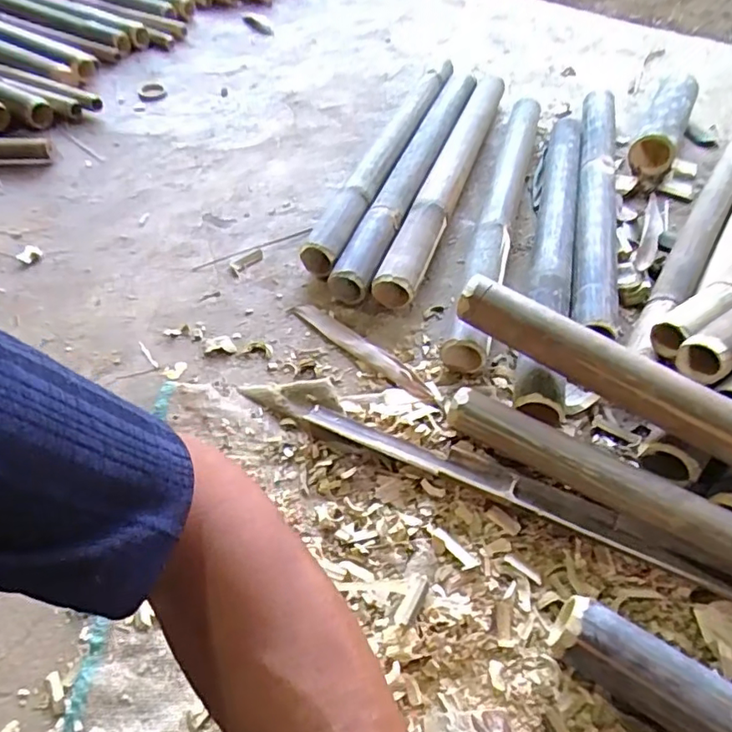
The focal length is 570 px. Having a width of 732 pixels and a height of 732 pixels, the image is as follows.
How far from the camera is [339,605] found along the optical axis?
258 mm

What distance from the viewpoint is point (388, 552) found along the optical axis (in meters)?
0.543

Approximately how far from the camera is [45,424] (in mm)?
189

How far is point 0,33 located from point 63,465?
4.317 ft

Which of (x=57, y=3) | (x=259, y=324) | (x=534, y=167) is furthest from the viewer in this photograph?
(x=57, y=3)

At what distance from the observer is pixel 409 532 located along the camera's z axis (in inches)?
21.65

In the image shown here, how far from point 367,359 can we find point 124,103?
0.763m

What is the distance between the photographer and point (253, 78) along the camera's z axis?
1.135m

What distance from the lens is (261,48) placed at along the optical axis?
1210 millimetres

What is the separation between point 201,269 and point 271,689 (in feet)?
2.175

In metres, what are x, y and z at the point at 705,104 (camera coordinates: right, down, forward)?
(0.672, -0.516, 1.121)

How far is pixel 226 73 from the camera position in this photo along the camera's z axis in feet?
3.797

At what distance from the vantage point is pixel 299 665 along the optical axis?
0.233 metres

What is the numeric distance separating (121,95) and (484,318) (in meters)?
0.890

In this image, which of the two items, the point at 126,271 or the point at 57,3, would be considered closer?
the point at 126,271

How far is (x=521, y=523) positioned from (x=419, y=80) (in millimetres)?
851

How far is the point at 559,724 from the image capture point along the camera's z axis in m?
0.462

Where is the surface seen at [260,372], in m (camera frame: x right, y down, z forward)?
(-0.129, 0.008, 0.694)

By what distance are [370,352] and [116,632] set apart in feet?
1.295

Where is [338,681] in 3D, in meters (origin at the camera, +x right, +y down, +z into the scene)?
(-0.012, 0.132, 0.237)

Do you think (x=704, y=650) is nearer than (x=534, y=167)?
Yes

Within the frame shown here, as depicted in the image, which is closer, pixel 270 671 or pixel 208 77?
pixel 270 671

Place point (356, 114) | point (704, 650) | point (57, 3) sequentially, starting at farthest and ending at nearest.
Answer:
point (57, 3) → point (356, 114) → point (704, 650)
